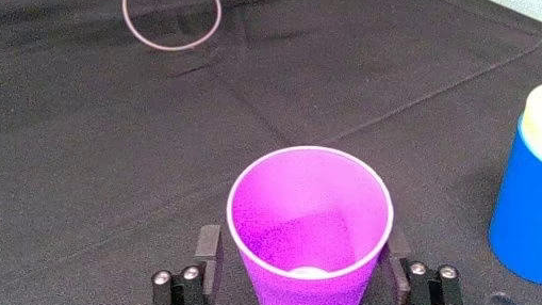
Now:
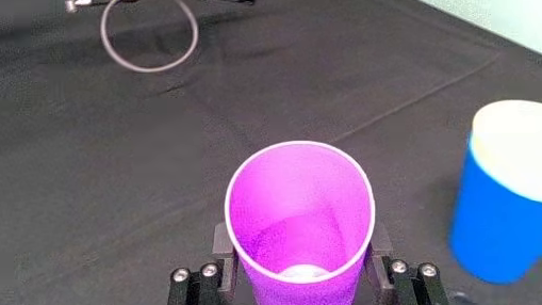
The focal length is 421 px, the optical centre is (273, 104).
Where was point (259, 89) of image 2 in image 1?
[283, 71]
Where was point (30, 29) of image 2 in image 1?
[53, 8]
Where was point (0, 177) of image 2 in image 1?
[17, 153]
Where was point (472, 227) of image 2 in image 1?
[517, 221]
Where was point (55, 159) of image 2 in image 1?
[73, 137]
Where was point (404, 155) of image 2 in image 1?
[437, 143]
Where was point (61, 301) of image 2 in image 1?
[72, 281]
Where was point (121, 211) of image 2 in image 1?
[138, 192]
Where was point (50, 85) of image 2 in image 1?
[71, 64]
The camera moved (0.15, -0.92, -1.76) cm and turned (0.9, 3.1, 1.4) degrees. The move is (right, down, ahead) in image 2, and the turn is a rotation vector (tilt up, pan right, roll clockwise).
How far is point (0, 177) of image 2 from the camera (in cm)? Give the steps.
In image 1: (17, 153)
Lens distortion: small
Corrected for the turn = (17, 153) rotated by (-0.9, -3.1, -1.4) degrees = (-14, 168)
Disparity in x = -14 − 0 = -14 px
Pixels from centre = -14 − 273 = -287 px
Depth = (focal length × move right − pixels from centre × move ahead) / disparity = (421 × 0.15 − (-287) × (-1.76)) / (-14) = (63.15 − 505.12) / (-14) = -441.97 / (-14) = 31.6 cm
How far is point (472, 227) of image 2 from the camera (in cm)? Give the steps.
In image 1: (517, 221)
Lens distortion: small
Corrected for the turn = (517, 221) rotated by (-0.9, -3.1, -1.4) degrees = (491, 219)
Disparity in x = 491 − 472 = 19 px
Pixels from centre = 491 − 273 = 218 px
Depth = (focal length × move right − pixels from centre × move ahead) / disparity = (421 × 0.15 − 218 × (-1.76)) / 19 = (63.15 − (-383.68)) / 19 = 446.83 / 19 = 23.5 cm
